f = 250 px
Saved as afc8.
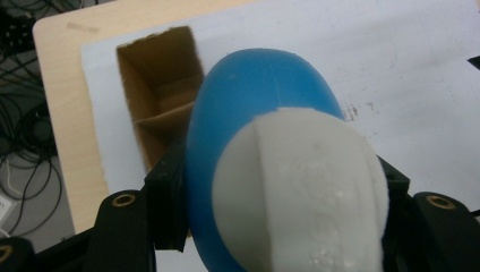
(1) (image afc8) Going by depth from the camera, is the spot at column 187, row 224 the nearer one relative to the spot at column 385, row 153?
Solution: yes
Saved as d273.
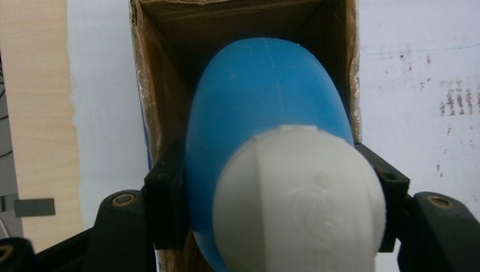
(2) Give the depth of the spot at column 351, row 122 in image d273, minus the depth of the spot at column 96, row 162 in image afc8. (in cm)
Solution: -36.0 centimetres
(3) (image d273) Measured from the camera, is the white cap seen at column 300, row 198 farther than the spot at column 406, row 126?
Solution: no
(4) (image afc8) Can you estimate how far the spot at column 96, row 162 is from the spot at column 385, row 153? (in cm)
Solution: approx. 54.7 centimetres
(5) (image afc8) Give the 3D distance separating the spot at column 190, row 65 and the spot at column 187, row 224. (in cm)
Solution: approx. 38.0 centimetres
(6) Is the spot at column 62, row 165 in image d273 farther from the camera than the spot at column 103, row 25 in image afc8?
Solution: no
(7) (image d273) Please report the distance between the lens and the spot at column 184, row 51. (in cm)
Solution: approx. 17.3 centimetres
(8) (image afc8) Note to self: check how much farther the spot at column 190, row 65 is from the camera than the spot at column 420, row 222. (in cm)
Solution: approx. 36.1 centimetres
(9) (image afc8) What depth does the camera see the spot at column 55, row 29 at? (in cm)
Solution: approx. 49.5 centimetres
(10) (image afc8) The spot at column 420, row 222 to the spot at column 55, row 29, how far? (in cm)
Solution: approx. 64.9 centimetres
